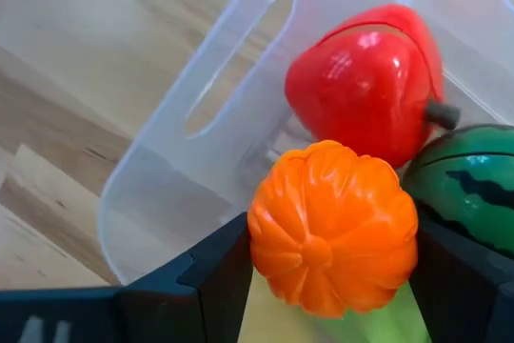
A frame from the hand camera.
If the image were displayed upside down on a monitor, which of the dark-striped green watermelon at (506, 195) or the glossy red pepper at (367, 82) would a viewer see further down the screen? The glossy red pepper
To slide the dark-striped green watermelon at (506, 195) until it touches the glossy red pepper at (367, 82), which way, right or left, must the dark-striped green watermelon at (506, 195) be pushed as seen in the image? Left
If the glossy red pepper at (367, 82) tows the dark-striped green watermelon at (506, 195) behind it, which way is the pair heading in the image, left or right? Left
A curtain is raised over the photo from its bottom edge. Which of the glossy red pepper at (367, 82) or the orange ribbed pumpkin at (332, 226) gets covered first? The orange ribbed pumpkin
